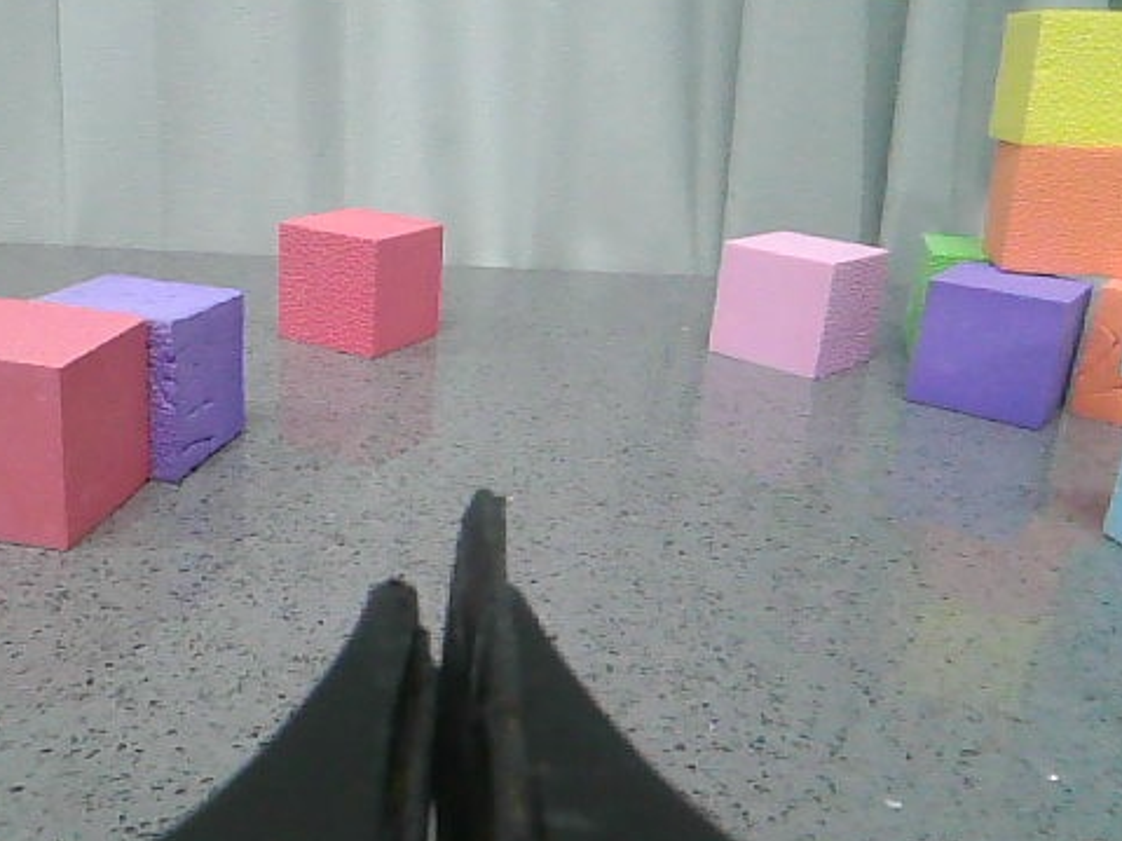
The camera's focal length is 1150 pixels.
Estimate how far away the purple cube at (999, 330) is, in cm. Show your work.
True size ≈ 6.5 cm
Edge pixels: (980, 414), (1013, 275)
Size in pixels = √((1013 − 980)² + (414 − 275)²) = 143 px
Depth = focal length × true size / size in pixels = 1150 × 6.5 / 143 = 52.3 cm
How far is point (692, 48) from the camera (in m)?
0.755
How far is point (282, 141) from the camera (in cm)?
76.8
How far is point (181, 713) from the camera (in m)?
0.286
